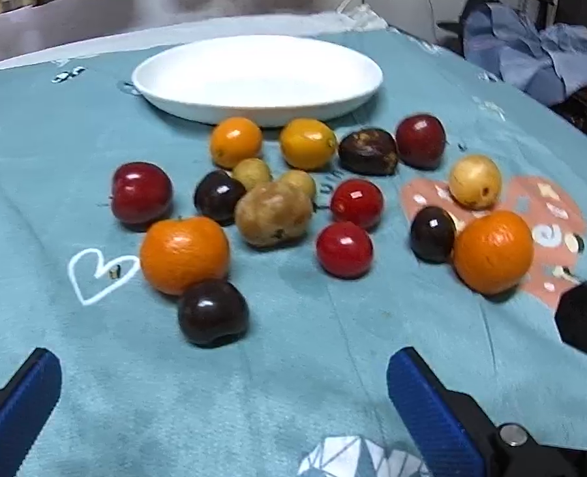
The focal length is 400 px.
1. Find a white dish. Give the pixel, then the depth in mm. Answer "unknown" if you can't see it.
x=257, y=79, 423 mm
2. Judging by depth only, is pixel x=197, y=126 nearer to the viewer than the dark plum at x=212, y=312? Answer "unknown" if you can't see it.
No.
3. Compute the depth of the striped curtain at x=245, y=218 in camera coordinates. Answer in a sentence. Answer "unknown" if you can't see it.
unknown
